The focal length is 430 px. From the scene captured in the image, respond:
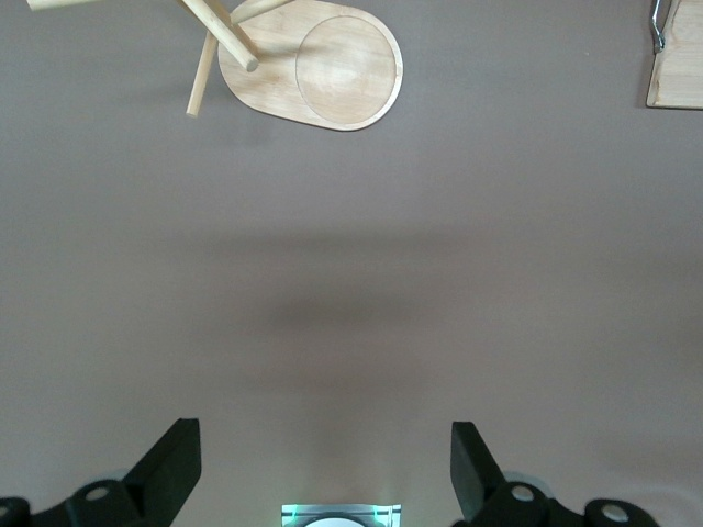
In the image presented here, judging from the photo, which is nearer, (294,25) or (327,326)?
(294,25)

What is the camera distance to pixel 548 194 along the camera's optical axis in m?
0.561

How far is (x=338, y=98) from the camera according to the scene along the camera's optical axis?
51.6 centimetres

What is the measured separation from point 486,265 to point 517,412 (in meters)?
0.246

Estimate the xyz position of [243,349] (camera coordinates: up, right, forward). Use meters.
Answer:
(-0.117, -0.159, 0.608)

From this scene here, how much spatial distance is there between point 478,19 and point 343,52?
16.5 centimetres

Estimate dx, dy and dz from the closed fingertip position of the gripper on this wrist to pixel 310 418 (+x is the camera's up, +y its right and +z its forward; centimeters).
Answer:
(-16.6, -5.7, 47.9)

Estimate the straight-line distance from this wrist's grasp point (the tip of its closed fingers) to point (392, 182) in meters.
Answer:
0.427

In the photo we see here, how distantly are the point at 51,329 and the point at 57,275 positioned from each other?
8.4cm

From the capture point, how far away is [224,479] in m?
0.669

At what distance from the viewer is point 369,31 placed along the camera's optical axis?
1.626 feet

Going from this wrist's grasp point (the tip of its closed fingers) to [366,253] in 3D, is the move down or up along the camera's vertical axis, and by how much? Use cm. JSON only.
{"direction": "up", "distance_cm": 8.3}

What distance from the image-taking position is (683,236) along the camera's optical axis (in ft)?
1.909

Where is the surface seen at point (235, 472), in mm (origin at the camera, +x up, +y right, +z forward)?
(-322, -188, 667)

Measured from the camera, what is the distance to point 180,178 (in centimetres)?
54.0

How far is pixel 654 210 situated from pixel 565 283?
0.150 meters

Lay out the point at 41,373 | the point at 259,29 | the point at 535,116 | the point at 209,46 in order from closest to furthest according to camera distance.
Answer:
1. the point at 209,46
2. the point at 259,29
3. the point at 535,116
4. the point at 41,373

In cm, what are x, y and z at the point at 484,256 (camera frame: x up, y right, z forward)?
(1.6, 17.8, 58.1)

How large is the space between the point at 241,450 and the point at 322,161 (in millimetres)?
453

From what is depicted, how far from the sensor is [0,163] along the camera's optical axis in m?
0.527

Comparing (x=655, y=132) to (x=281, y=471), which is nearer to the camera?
(x=655, y=132)

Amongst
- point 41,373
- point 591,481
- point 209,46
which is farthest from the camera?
point 591,481

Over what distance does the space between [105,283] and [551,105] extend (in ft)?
2.063

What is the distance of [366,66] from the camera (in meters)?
0.506

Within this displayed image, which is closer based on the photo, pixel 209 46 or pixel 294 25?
pixel 209 46

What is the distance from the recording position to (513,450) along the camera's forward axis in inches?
26.41

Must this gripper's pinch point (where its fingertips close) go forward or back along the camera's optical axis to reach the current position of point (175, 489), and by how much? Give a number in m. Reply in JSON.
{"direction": "back", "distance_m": 0.034}
